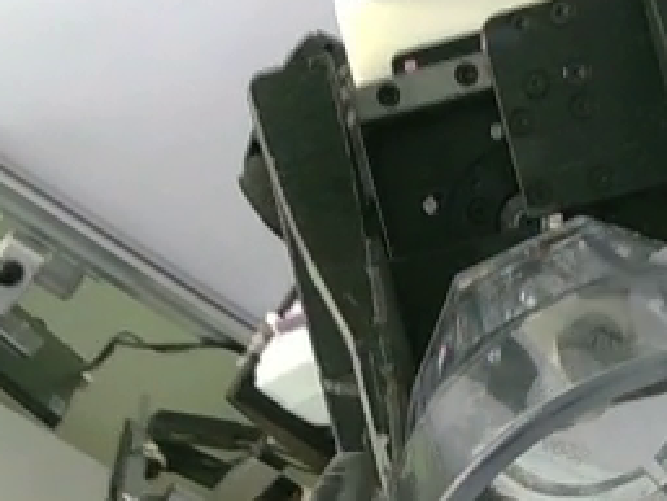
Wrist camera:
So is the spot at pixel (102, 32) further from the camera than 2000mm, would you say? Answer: no
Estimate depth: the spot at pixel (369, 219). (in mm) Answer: Its depth is about 234mm.
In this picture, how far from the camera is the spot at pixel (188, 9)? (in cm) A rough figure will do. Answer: The camera is 76cm from the spot at pixel (188, 9).
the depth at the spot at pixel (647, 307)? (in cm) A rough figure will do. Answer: Its depth is about 13cm.
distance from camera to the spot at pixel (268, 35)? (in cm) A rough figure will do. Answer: 76cm or so.
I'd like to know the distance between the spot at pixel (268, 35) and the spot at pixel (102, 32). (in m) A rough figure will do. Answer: ~0.13m
